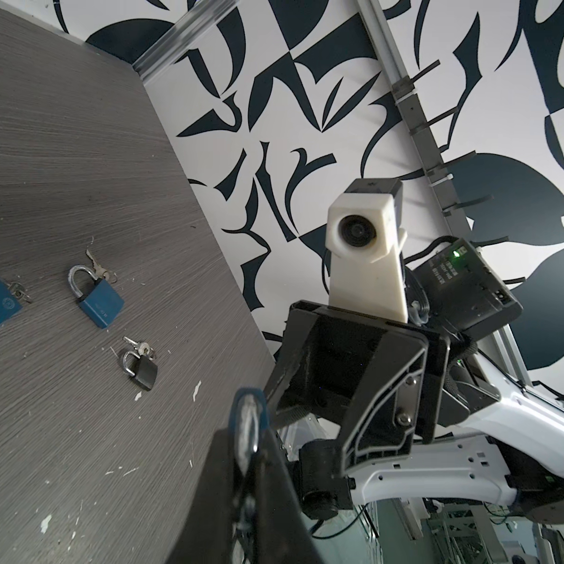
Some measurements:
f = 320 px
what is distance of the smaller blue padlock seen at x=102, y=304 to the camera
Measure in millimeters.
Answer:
around 363 millimeters
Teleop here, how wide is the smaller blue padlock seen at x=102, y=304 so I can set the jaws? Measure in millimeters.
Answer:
around 42 millimeters
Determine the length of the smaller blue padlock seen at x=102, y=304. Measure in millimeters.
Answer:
around 72 millimeters
